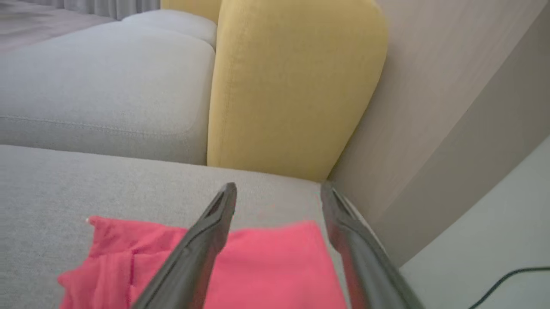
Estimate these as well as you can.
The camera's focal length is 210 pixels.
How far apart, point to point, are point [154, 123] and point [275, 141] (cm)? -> 26 centimetres
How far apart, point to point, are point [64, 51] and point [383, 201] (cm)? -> 89 centimetres
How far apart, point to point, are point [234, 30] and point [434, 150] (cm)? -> 37 centimetres
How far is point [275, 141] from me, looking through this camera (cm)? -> 43 centimetres
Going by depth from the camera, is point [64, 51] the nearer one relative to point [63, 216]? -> no
